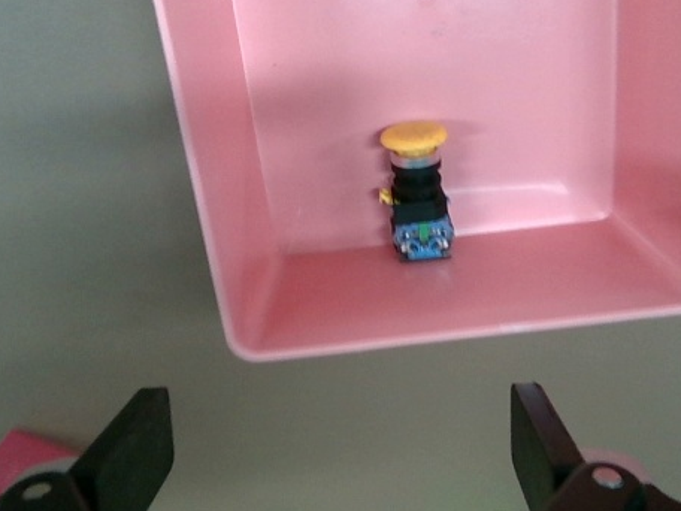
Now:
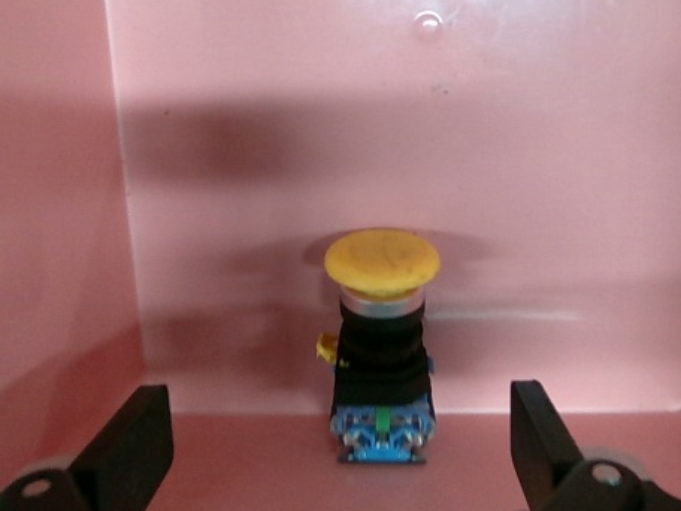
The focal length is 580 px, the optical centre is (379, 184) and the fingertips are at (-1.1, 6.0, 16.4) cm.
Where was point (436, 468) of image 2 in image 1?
[458, 260]
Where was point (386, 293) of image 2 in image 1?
[418, 152]
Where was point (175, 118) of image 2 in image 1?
[280, 72]
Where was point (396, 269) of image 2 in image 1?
[423, 137]
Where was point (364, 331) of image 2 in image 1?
[407, 178]
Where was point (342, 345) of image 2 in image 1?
[395, 191]
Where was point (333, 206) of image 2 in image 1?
[380, 110]
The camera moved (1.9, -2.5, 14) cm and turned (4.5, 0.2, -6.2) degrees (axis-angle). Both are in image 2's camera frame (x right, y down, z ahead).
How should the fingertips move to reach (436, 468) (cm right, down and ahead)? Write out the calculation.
Match in image 1: (458, 260)
Lens distortion: small
Without the rotation = (458, 260) rotated by (-4.5, -0.2, 6.2) degrees = (446, 315)
Shift in y = 315 - 468 = -153 px
Pixels from centre = 315 - 184 = 131 px
Depth = (focal length × move down - pixels from centre × move ahead) / shift = (580 × (-2.5) - 131 × 14) / (-153) = (-1450 - 1834) / (-153) = -3284 / (-153) = 21.5 cm
Right of the camera = (x - centre x) × depth / focal length = (436 - 379) × 21.5 / 580 = 2.1 cm
Down from the camera = (y - centre y) × depth / focal length = (468 - 184) × 21.5 / 580 = 10.5 cm
From the fingertips = (right, down, depth) - fingertips = (2.1, 10.5, 21.5) - (-1.1, 6.0, 16.4) = (3.2, 4.5, 5.1) cm
Between the fingers? no
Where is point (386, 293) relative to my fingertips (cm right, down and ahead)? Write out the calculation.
Match in image 1: (418, 152)
Lens distortion: small
Without the rotation = (418, 152) rotated by (-4.5, -0.2, 6.2) degrees = (417, 202)
Shift in y = 202 - 293 = -91 px
Pixels from centre = 202 - 184 = 18 px
Depth = (focal length × move down - pixels from centre × move ahead) / shift = (580 × (-2.5) - 18 × 14) / (-91) = (-1450 - 252) / (-91) = -1702 / (-91) = 18.7 cm
Right of the camera = (x - centre x) × depth / focal length = (386 - 379) × 18.7 / 580 = 0.2 cm
Down from the camera = (y - centre y) × depth / focal length = (293 - 184) × 18.7 / 580 = 3.5 cm
From the fingertips = (right, down, depth) - fingertips = (0.2, 3.5, 18.7) - (-1.1, 6.0, 16.4) = (1.3, -2.5, 2.3) cm
Between the fingers? no
